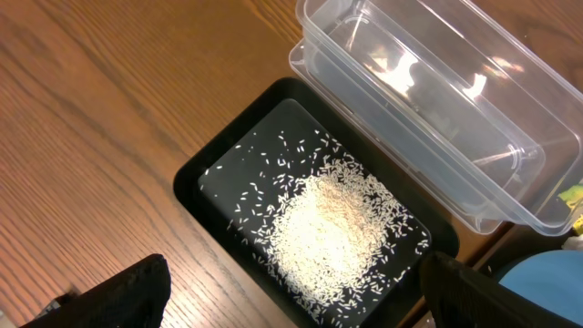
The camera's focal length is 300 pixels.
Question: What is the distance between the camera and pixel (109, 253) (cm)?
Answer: 32.6 centimeters

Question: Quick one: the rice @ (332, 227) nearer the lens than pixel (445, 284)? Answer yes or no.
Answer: no

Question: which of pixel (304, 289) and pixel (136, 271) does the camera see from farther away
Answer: pixel (304, 289)

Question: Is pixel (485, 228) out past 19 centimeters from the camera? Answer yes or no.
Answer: yes

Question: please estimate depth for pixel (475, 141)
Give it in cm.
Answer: 36.4 centimeters

